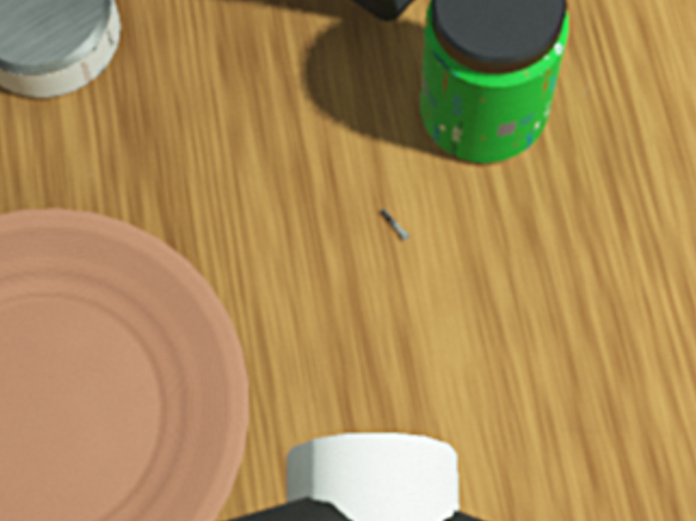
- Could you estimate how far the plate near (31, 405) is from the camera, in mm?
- Roughly 763 mm.
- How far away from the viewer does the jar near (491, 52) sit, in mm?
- Roughly 710 mm.
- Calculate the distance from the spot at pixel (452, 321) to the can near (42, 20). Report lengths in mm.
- Roughly 286 mm.
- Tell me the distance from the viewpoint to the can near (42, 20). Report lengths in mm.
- Roughly 814 mm.
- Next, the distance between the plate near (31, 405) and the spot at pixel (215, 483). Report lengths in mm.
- Roughly 111 mm.
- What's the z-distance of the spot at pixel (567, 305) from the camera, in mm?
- Roughly 781 mm.
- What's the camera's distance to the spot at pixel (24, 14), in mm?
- Roughly 816 mm.
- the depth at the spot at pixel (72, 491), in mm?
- Roughly 745 mm.
